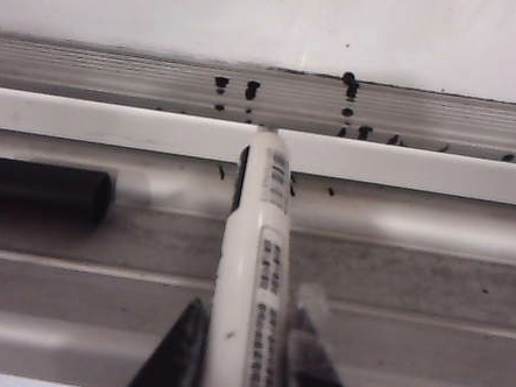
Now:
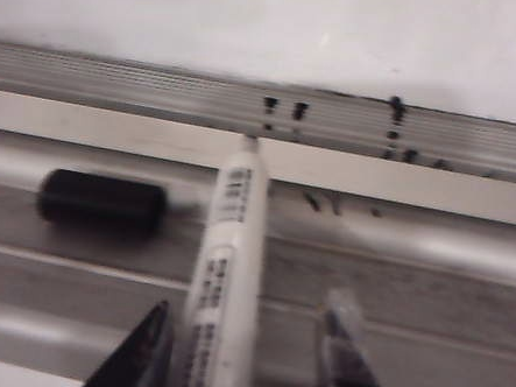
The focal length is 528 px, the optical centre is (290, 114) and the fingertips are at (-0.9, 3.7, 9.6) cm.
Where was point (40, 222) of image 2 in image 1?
out of view
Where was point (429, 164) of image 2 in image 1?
[383, 141]
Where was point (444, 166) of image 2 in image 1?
[398, 141]
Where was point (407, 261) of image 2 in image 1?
[361, 238]
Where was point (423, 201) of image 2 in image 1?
[378, 177]
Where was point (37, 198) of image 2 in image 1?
out of view
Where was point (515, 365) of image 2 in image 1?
[470, 336]
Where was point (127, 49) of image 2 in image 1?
[71, 30]
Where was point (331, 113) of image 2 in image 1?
[284, 91]
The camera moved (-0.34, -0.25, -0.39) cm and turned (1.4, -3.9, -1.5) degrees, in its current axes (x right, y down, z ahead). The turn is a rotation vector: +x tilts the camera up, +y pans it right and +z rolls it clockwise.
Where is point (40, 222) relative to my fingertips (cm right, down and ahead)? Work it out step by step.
Same point in image 1: out of view, so can't triangulate
Depth ≈ 15.3 cm
Right of the camera = (x - centre x) × depth / focal length = (40 - 290) × 15.3 / 528 = -7.2 cm
Down from the camera = (y - centre y) × depth / focal length = (222 - 114) × 15.3 / 528 = 3.1 cm
From the fingertips = (right, down, depth) - fingertips = (-7.2, 3.1, 15.3) - (-0.9, 3.7, 9.6) = (-6.3, -0.6, 5.7) cm
Between the fingers? no
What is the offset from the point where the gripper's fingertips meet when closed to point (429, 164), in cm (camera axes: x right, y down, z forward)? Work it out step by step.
Same point in image 1: (383, 141)
Lens distortion: small
Corrected for the turn = (383, 141) rotated by (-1.4, 3.9, 1.5) degrees = (420, 157)
Shift in x = 420 - 429 = -9 px, too small to triangulate
Depth ≈ 15.7 cm
Right of the camera = (x - centre x) × depth / focal length = (429 - 290) × 15.7 / 528 = 4.1 cm
Down from the camera = (y - centre y) × depth / focal length = (164 - 114) × 15.7 / 528 = 1.5 cm
From the fingertips = (right, down, depth) - fingertips = (4.1, 1.5, 15.7) - (-0.9, 3.7, 9.6) = (5.0, -2.2, 6.1) cm
Between the fingers? no
